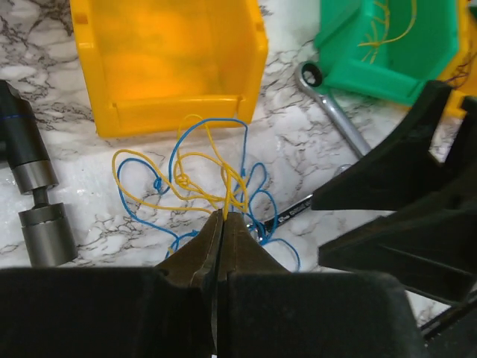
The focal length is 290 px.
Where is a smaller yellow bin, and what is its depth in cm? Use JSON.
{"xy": [162, 61], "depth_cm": 25.4}
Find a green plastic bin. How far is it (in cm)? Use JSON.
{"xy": [413, 60], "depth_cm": 31.7}
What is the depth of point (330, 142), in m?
0.313
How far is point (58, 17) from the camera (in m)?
0.230
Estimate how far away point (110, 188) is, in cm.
22.9
